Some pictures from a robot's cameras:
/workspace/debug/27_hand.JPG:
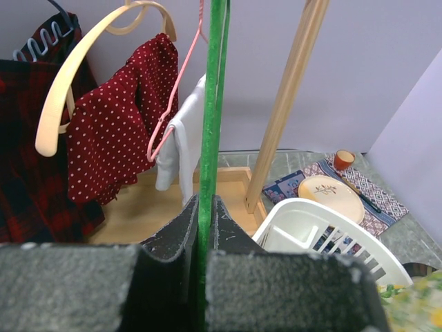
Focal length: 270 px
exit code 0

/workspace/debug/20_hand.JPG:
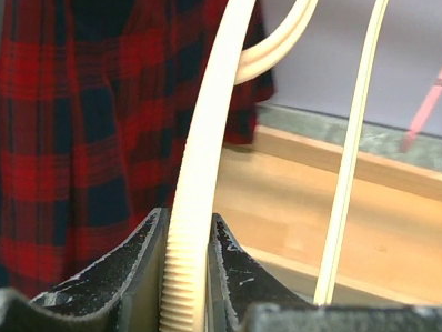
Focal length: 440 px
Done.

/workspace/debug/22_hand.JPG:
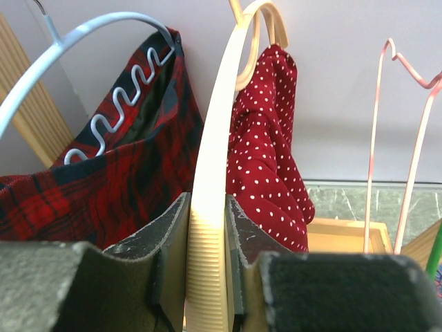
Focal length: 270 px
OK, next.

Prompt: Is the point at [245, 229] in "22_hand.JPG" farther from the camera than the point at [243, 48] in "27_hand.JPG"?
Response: No.

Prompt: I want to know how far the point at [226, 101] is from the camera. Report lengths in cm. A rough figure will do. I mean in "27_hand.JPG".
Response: 82 centimetres.

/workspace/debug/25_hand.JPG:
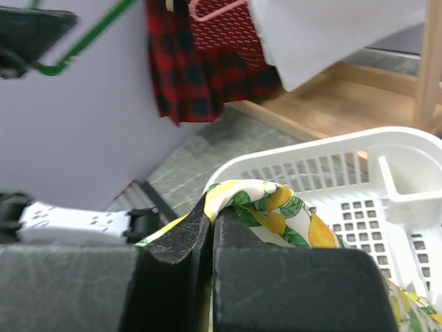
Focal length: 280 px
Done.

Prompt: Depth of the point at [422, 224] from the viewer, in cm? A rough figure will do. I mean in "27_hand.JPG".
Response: 86 centimetres.

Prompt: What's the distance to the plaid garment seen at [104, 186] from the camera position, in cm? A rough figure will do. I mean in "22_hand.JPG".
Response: 26 centimetres.

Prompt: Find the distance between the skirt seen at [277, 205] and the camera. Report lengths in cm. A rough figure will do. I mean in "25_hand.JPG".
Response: 13 centimetres.

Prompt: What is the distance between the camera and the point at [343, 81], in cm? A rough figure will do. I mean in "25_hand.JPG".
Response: 74 centimetres.

